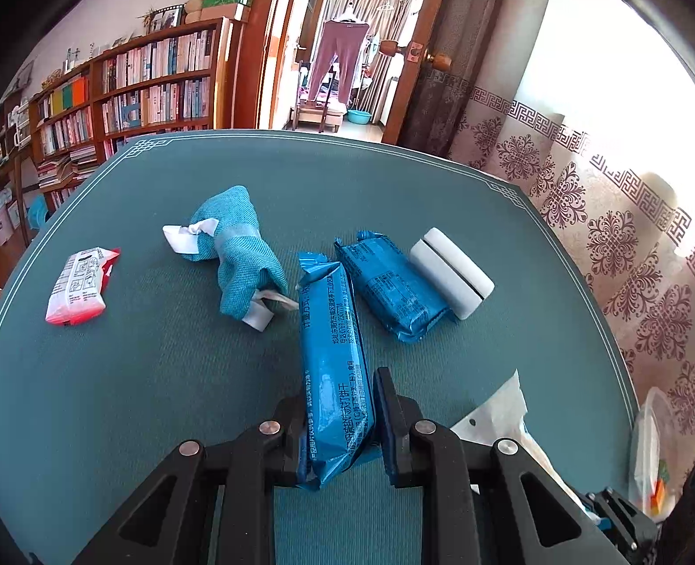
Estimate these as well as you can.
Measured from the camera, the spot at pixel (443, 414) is 15 centimeters away.
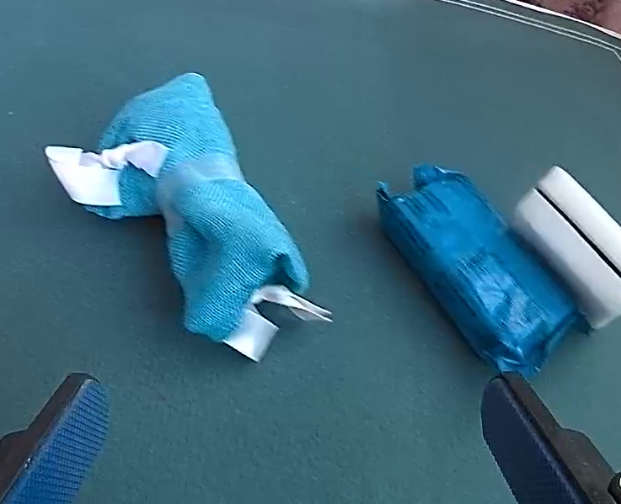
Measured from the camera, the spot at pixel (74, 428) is 9 centimeters away.
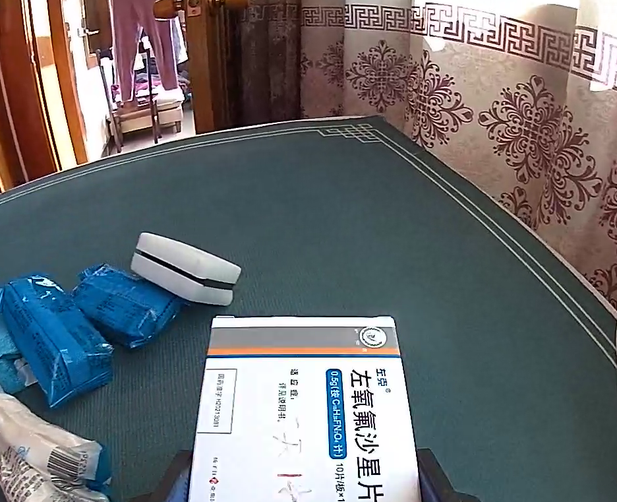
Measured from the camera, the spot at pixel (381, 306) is 27 centimeters away.
